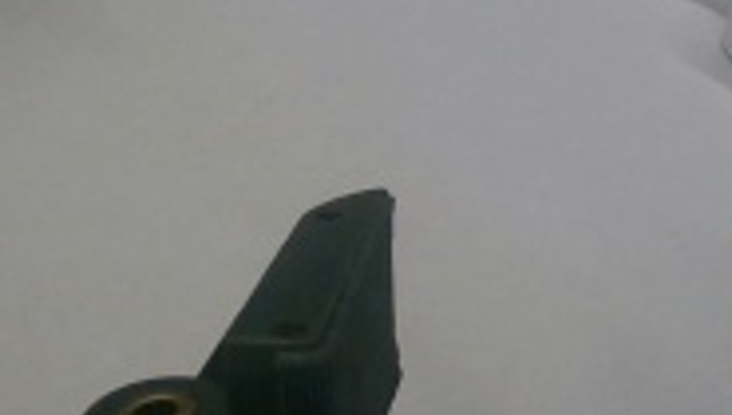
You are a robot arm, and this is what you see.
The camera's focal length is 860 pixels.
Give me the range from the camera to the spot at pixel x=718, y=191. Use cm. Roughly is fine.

22

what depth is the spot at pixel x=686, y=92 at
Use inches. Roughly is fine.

10

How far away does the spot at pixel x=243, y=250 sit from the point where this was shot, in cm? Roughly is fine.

22

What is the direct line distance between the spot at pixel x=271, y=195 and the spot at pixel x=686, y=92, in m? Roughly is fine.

0.13

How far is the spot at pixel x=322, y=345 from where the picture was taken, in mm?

73

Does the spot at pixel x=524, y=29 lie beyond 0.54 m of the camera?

no

